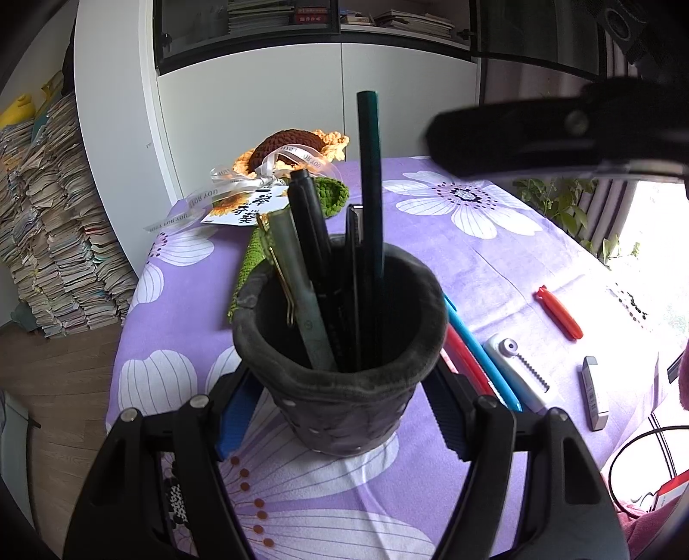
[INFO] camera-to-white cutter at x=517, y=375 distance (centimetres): 14.3
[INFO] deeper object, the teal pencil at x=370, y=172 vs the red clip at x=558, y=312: red clip
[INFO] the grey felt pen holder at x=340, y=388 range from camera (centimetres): 6.1
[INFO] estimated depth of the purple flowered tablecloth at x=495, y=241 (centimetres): 28.1
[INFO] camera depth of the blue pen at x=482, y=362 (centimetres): 15.8
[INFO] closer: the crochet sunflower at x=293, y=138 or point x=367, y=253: point x=367, y=253
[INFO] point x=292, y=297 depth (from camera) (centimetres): 9.7
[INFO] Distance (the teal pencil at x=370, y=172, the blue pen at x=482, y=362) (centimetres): 15.0
